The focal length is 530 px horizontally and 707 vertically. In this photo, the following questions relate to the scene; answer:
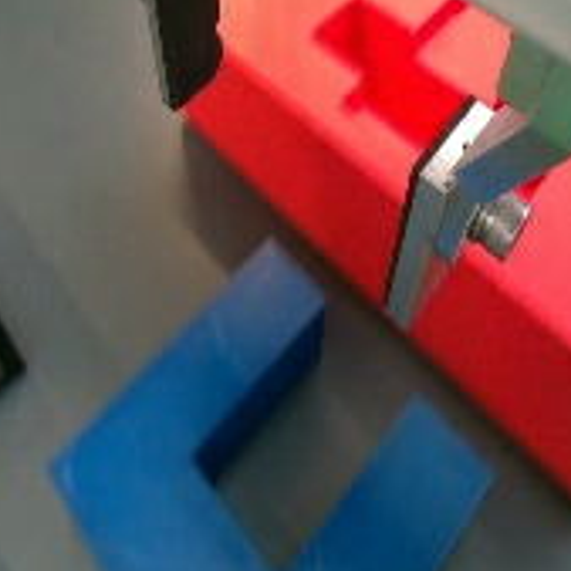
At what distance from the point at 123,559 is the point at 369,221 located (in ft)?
0.403

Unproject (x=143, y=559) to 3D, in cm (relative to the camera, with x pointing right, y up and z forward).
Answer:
(-4.1, -6.0, 15.1)

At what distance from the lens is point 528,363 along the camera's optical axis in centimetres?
17.6

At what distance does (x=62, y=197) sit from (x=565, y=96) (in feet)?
0.747

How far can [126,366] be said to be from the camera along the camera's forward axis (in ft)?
0.700

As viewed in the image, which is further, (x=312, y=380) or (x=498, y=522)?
(x=312, y=380)

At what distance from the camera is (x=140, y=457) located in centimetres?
16.5

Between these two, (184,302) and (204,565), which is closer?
(204,565)

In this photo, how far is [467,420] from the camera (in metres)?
0.206

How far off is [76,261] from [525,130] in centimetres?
19.8

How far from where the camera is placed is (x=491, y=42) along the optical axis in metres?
0.242

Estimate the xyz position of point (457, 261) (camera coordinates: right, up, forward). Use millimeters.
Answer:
(57, 6, 178)

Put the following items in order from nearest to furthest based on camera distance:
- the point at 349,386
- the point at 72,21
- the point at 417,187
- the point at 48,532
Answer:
the point at 417,187
the point at 48,532
the point at 349,386
the point at 72,21

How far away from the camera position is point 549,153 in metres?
0.096

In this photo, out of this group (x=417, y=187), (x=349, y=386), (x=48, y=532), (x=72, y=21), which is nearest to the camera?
(x=417, y=187)

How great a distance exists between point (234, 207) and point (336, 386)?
84 mm

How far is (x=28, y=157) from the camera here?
266mm

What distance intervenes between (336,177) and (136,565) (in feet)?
0.410

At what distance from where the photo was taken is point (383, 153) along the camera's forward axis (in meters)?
0.195

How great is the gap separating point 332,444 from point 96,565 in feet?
0.296

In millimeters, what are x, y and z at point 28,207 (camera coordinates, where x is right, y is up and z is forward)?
(-125, 28, 251)

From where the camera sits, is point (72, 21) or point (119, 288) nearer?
point (119, 288)

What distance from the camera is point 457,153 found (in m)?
0.113
